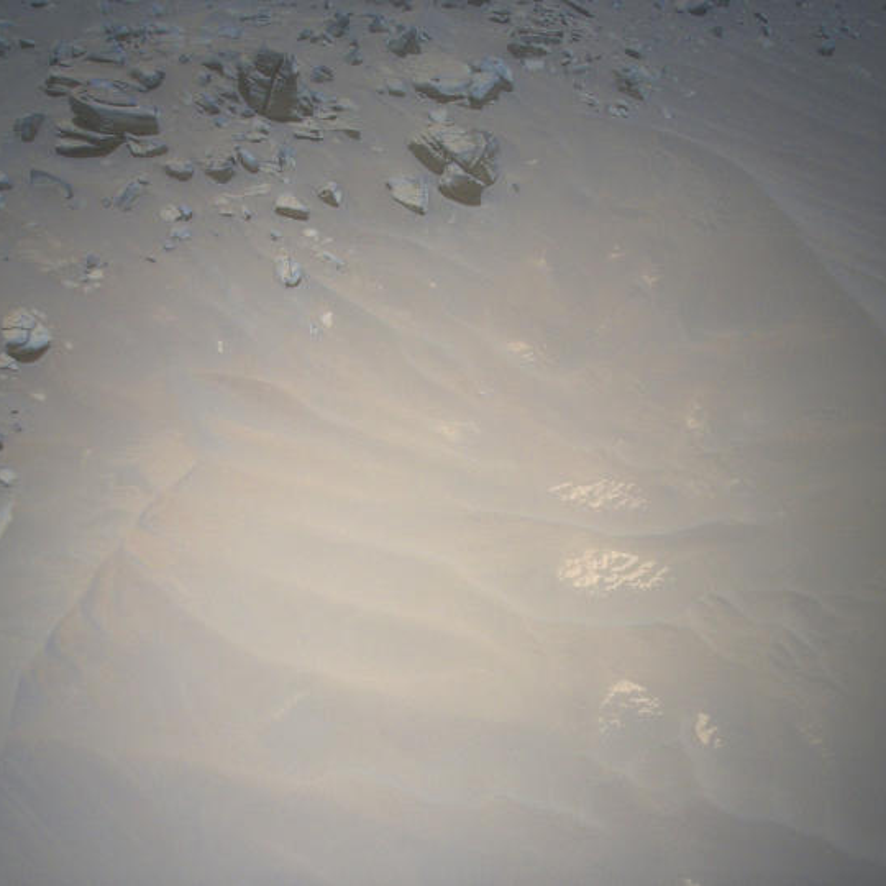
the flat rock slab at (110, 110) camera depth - 3152 millimetres
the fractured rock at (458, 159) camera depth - 3347 millimetres
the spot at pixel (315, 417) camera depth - 2567 millimetres
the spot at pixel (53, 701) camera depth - 2012 millimetres
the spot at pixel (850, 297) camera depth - 3167 millimetres
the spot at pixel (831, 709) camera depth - 2204 millimetres
